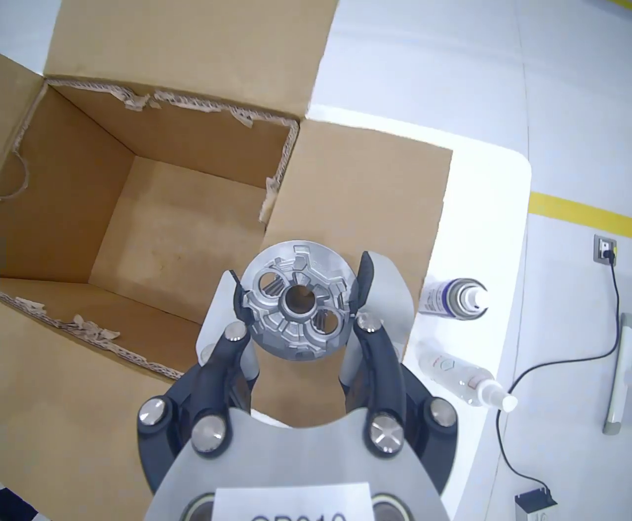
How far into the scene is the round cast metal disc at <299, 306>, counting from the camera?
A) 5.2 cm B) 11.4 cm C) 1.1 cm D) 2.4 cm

B)

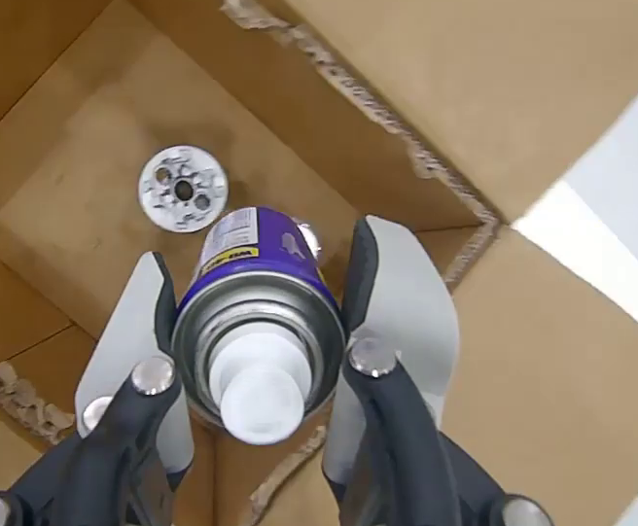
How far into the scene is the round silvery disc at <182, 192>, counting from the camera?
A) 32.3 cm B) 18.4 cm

A)

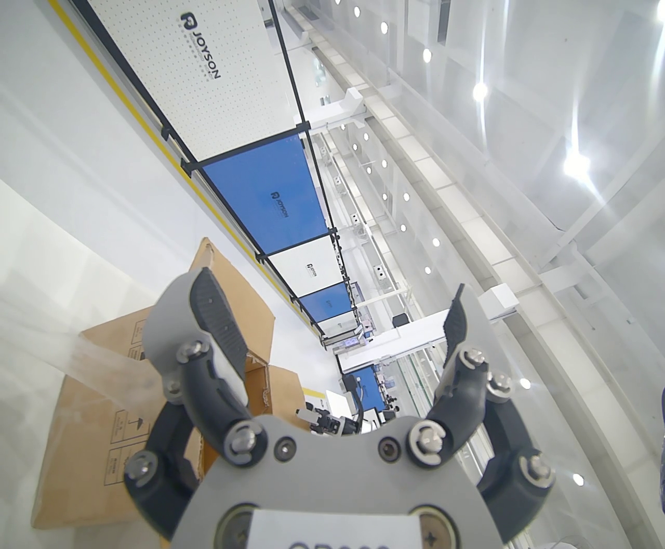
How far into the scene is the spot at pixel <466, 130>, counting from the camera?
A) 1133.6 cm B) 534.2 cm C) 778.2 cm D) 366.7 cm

B)

